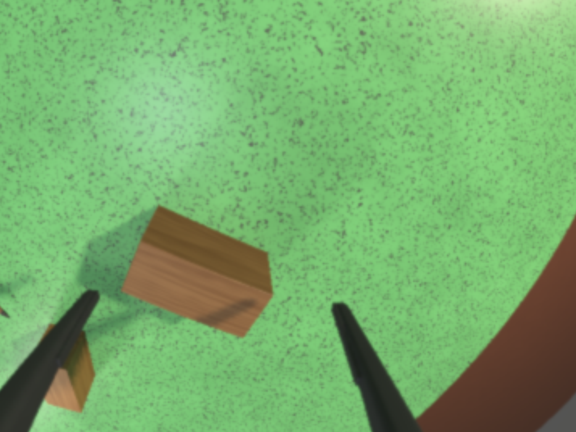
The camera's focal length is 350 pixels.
the depth at the block at x=199, y=273, in mm? Roughly is fine. Don't use digits.
one hundred seventy-three millimetres
Distance of the spot at pixel x=268, y=128 from the lens, in mm? Roughly is fine. Don't use digits.
one hundred ninety-one millimetres
What is the distance between the camera and the spot at pixel x=375, y=197, in mm? Roughly is fine. Don't use digits.
two hundred eighteen millimetres
Which of the two, the spot at pixel x=166, y=181 or the spot at pixel x=563, y=295, is further from the camera?
the spot at pixel x=563, y=295
Judging from the image, how far is the spot at pixel x=563, y=295 from the block at x=199, y=273, in mm? Roughly is fine. Don't use digits.
two thousand four hundred ninety-eight millimetres
Could you tell me how far apart the spot at pixel x=166, y=181 and the spot at pixel x=355, y=421 really are, in mm? Roughly is fine. Don't use digits.
three hundred thirteen millimetres
Give the depth of the spot at pixel x=355, y=421 relative to the camera. Report lengths in mm. Roughly is fine. Don't use digits.
three hundred thirty-three millimetres
From where the camera is, is the spot at pixel x=149, y=5 the more distant one compared to the spot at pixel x=315, y=316? Yes or no?
no
